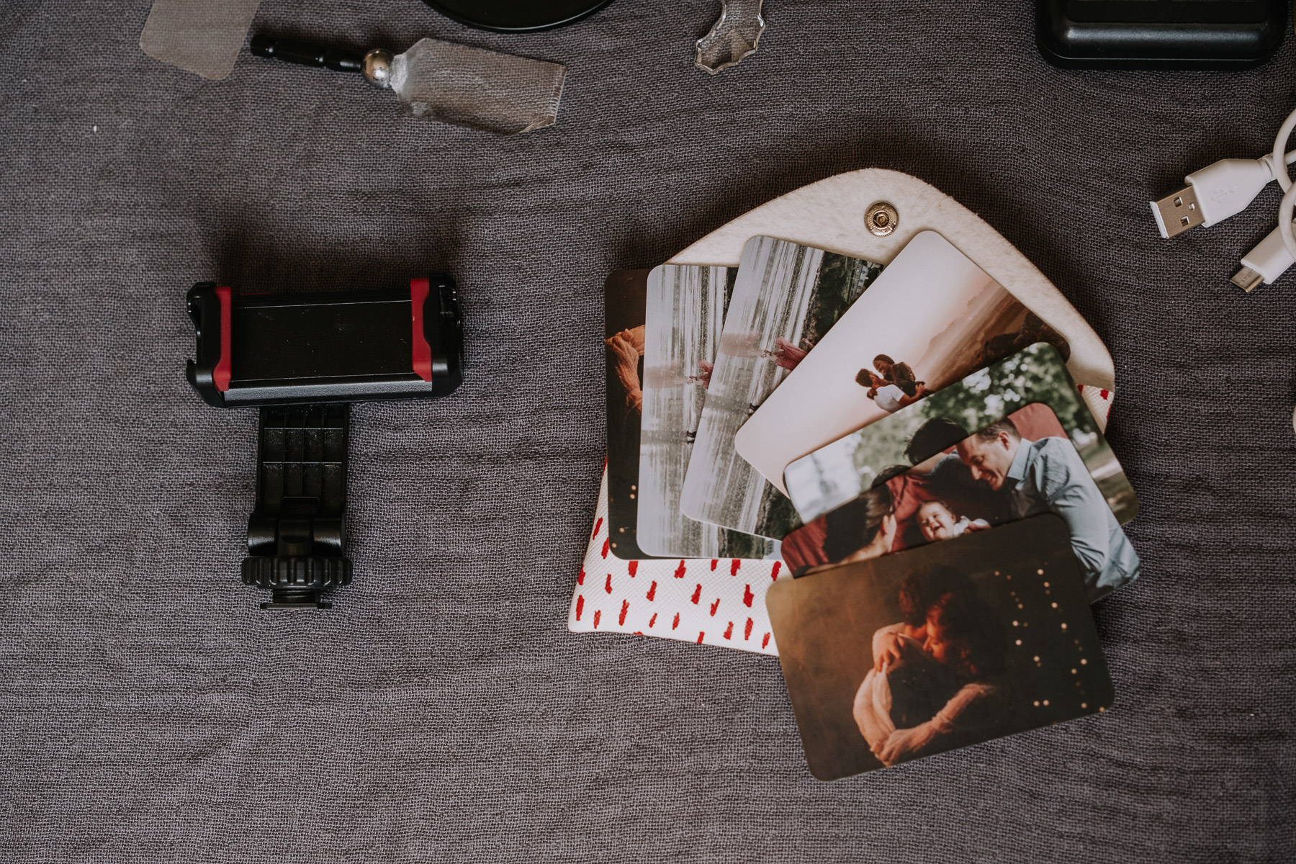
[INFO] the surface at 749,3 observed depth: 12.3 inches
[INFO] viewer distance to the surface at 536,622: 12.0 inches
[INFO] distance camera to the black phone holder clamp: 11.8 inches
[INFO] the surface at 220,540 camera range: 12.2 inches
